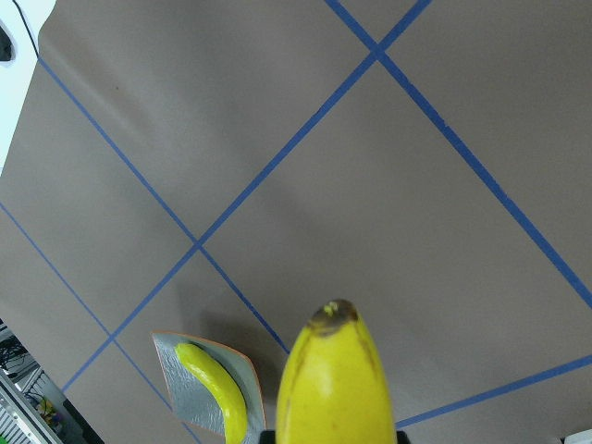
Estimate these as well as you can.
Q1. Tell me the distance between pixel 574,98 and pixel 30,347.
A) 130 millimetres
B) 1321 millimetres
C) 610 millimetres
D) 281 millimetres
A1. B

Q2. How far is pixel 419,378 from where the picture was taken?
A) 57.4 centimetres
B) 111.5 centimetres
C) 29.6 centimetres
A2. A

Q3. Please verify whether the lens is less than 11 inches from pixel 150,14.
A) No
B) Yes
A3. A

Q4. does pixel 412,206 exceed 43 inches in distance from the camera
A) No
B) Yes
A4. A

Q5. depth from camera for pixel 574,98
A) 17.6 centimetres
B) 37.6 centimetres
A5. B

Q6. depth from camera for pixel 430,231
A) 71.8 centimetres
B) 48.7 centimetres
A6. B

